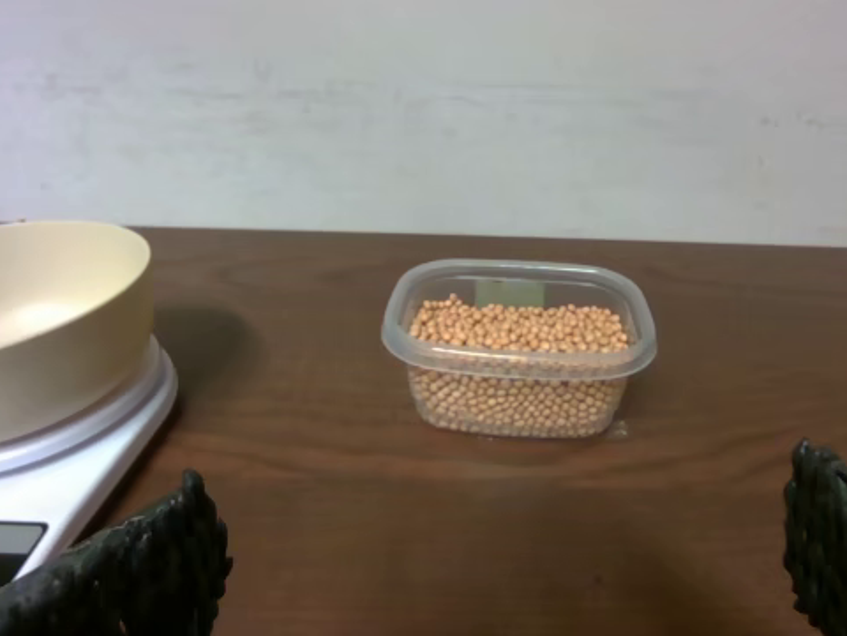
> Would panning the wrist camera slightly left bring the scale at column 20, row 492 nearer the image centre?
yes
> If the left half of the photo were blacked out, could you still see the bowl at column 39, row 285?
no
